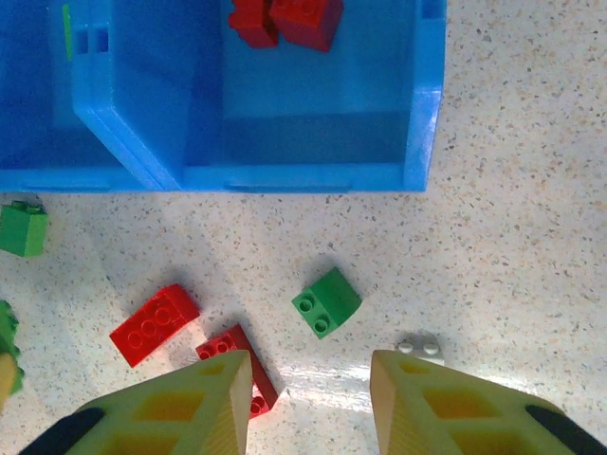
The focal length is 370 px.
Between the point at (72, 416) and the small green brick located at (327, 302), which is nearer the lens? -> the point at (72, 416)
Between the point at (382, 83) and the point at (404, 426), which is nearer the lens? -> the point at (404, 426)
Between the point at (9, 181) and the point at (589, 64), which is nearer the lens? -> the point at (589, 64)
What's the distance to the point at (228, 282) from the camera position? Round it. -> approximately 0.28 meters
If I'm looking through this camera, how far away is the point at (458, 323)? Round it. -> approximately 0.25 meters
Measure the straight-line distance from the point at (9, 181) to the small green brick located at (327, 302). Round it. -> approximately 0.23 meters
